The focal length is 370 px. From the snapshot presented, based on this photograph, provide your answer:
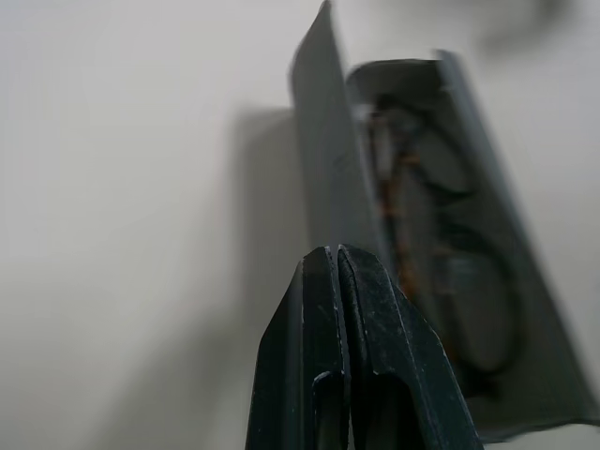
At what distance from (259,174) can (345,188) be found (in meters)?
0.070

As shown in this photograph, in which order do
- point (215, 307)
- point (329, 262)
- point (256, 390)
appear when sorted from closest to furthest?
point (256, 390) → point (329, 262) → point (215, 307)

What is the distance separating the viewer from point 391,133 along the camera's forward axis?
0.169 metres

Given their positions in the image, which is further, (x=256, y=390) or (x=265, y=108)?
(x=265, y=108)

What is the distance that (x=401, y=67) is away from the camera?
160 millimetres

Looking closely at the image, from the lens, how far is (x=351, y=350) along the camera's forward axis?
0.062 meters

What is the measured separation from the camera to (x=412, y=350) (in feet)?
0.198

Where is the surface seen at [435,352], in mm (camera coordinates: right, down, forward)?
(22, 21, 61)

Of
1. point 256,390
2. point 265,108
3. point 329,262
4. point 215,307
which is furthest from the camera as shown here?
point 265,108

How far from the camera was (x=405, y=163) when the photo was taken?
16.5 cm

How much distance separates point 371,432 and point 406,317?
0.020 m

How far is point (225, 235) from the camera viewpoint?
0.159m

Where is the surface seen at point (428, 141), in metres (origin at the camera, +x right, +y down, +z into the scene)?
(0.057, -0.038, 0.165)

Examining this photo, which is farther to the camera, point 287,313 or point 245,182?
point 245,182

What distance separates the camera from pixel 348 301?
0.068 m

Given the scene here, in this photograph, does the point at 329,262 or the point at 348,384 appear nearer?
the point at 348,384

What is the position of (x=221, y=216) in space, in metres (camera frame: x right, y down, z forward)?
(-0.035, -0.004, 0.163)

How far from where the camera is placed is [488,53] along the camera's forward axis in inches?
8.30

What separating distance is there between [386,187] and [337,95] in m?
0.052

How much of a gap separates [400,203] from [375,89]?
0.180ft

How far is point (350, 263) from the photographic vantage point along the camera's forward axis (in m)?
0.076

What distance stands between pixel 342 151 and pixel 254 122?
8.3 centimetres
